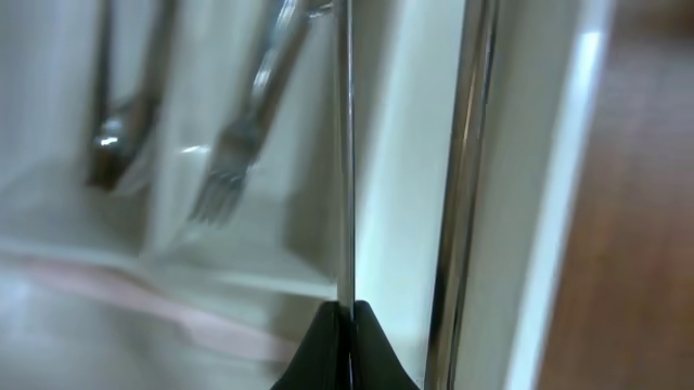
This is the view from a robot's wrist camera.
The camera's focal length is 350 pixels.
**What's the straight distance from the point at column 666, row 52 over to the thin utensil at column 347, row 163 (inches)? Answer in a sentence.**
The estimated distance from the thin utensil at column 347, row 163 to the point at column 666, row 52 is 9.1 in.

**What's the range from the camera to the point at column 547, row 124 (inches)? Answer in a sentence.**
The z-distance from the camera to the point at column 547, row 124 is 9.0 in.

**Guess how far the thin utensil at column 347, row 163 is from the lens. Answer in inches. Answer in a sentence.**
The camera sees the thin utensil at column 347, row 163 at a depth of 8.9 in.

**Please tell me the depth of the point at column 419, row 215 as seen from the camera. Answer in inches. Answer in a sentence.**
The camera sees the point at column 419, row 215 at a depth of 9.2 in.

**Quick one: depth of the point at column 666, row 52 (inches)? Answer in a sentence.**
The point at column 666, row 52 sits 9.4 in from the camera.

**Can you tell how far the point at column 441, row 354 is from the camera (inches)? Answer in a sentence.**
Looking through the camera, the point at column 441, row 354 is about 9.5 in away.

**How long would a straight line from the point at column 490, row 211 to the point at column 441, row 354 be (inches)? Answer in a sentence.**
Going straight from the point at column 490, row 211 to the point at column 441, row 354 covers 4.1 in.

